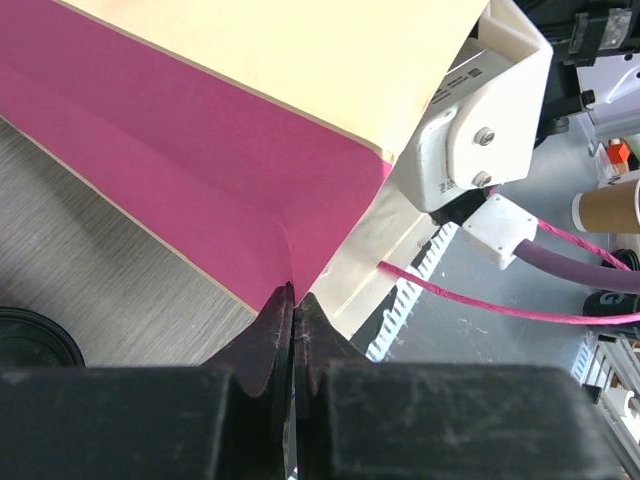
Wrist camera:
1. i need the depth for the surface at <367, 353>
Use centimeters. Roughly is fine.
43 centimeters.
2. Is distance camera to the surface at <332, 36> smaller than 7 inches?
Yes.
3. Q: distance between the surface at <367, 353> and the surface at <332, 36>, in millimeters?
377 millimeters.
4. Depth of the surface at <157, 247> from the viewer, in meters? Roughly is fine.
0.32 meters.
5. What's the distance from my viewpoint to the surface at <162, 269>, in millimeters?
323 millimeters.
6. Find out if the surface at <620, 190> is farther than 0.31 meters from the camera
Yes.
